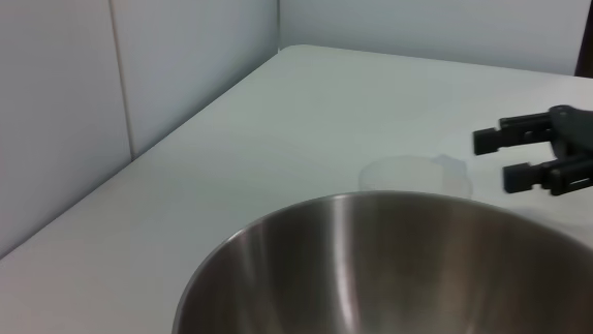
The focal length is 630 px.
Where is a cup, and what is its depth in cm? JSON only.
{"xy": [416, 174], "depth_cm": 55.9}
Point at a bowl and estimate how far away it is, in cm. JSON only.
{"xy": [397, 306], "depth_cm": 37.3}
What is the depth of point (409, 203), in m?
0.37
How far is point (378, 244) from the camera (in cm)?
37.1
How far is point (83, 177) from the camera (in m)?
0.54
